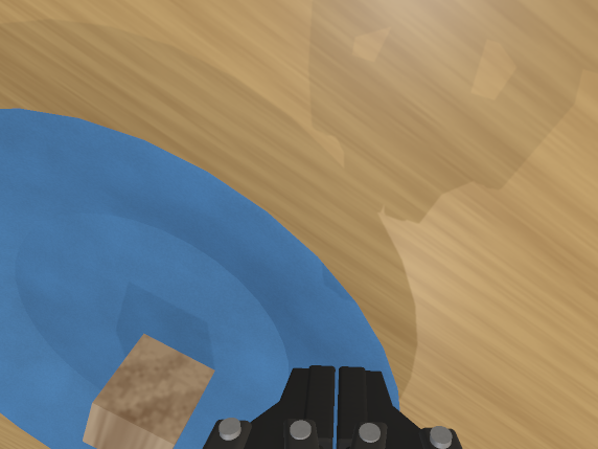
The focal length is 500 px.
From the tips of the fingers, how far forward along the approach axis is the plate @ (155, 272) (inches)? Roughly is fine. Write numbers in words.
Two inches
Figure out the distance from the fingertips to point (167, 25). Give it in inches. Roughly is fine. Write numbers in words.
Four inches
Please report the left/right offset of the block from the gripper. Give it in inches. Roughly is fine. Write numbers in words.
Left: three inches
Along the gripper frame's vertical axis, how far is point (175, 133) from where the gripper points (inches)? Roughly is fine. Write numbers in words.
Up: two inches
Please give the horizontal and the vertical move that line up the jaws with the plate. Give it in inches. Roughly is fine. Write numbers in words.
Left: three inches and up: zero inches
